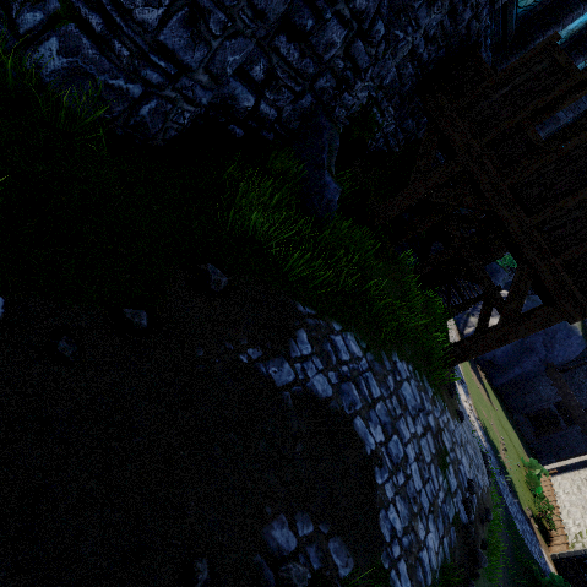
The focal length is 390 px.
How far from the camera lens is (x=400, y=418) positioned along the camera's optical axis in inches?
222

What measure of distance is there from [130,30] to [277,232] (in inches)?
110

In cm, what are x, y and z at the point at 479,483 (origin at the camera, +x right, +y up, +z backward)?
(381, -392, -828)

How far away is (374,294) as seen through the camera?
6558mm

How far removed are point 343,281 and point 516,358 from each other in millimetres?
42388

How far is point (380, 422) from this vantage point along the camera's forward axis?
5.23 meters

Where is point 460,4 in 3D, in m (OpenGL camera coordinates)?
(3.23, 5.66, -7.99)

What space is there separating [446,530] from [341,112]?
7393mm

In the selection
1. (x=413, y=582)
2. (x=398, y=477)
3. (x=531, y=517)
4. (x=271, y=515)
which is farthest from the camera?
(x=531, y=517)

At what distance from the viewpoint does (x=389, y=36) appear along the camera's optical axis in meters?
7.15

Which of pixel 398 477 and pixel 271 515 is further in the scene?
pixel 398 477

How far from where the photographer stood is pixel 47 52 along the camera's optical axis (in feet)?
12.8

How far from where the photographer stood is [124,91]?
4297 mm

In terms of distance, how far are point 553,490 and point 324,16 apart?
125 ft

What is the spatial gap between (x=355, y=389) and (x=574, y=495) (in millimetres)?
34676

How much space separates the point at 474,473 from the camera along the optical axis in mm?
8128

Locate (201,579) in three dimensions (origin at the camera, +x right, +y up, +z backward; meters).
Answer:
(-0.65, -2.00, -2.67)

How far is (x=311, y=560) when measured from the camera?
3421mm

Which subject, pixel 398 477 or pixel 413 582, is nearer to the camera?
pixel 413 582

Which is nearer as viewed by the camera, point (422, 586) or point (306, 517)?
point (306, 517)

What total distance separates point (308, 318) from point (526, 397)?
4589 cm

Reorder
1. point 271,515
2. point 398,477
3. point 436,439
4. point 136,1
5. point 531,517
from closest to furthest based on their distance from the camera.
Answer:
point 271,515, point 136,1, point 398,477, point 436,439, point 531,517

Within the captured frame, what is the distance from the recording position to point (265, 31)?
5.05 meters
